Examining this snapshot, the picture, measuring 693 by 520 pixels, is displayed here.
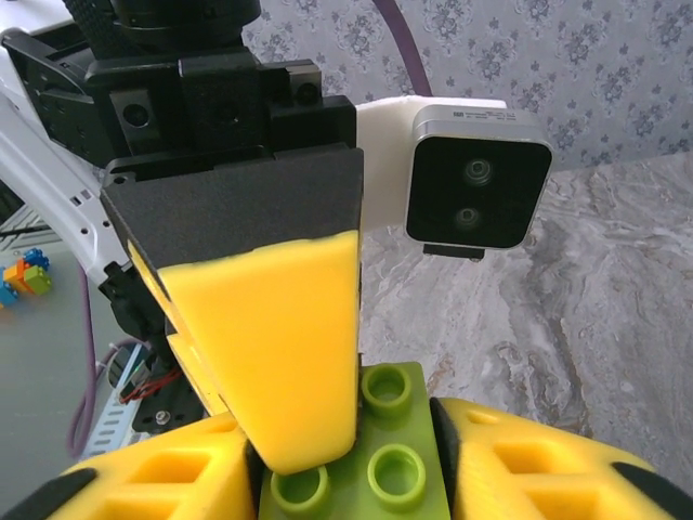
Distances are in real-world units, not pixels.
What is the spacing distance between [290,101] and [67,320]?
0.609 metres

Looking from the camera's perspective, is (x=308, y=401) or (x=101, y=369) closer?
(x=308, y=401)

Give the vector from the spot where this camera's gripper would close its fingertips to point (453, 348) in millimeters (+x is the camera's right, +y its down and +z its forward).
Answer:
(105, 53, 334)

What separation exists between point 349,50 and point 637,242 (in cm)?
43.4

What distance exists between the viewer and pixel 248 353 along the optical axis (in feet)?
0.226

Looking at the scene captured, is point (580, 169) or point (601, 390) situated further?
point (580, 169)

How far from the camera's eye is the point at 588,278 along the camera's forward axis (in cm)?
46.1

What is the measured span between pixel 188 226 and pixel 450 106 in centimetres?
9.5

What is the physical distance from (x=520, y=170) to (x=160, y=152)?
0.338 feet

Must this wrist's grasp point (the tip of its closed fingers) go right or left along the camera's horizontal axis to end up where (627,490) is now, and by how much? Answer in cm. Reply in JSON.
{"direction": "right", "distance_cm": 3.6}

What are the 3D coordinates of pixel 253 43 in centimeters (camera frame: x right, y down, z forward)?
(-12.7, -29.1, 56.5)

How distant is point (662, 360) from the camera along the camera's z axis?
1.226ft

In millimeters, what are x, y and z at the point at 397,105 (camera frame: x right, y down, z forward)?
(16, -51, 138)

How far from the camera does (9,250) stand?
77.5 centimetres

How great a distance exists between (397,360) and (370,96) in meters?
0.384

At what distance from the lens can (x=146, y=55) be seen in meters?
0.106

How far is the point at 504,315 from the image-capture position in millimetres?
446

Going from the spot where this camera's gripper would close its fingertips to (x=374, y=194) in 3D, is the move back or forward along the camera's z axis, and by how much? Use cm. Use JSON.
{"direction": "forward", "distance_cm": 5.2}

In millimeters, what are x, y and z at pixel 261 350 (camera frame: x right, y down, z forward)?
(-14, 15, 69)

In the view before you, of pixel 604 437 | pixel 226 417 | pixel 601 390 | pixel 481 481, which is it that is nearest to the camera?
pixel 481 481

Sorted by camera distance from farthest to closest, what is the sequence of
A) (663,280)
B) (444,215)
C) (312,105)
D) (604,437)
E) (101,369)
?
(101,369) → (663,280) → (604,437) → (444,215) → (312,105)

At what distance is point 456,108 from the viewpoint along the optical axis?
5.26 inches

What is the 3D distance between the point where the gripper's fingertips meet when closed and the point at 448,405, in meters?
0.022

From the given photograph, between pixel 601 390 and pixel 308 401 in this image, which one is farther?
pixel 601 390

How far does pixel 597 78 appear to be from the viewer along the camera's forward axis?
59.3 cm

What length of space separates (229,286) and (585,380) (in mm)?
396

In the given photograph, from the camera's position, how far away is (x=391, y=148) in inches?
5.52
